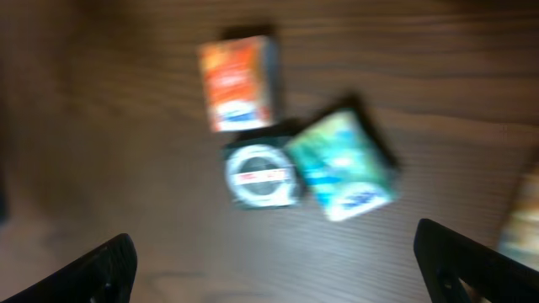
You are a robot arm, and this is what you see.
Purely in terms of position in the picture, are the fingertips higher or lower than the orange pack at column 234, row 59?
lower
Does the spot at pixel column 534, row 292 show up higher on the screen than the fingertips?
no
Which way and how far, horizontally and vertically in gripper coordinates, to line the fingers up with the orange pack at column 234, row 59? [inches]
left by 1.0 in, up by 1.9 in
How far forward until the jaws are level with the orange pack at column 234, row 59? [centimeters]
approx. 15.1 cm
